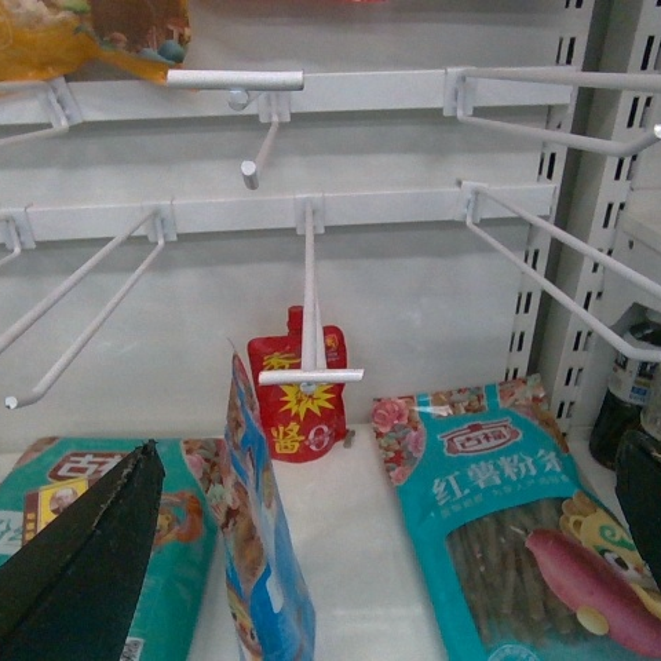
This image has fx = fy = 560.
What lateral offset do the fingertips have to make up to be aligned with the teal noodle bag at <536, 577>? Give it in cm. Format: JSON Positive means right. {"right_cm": 14.4}
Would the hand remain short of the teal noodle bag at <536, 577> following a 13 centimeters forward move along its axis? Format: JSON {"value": true}
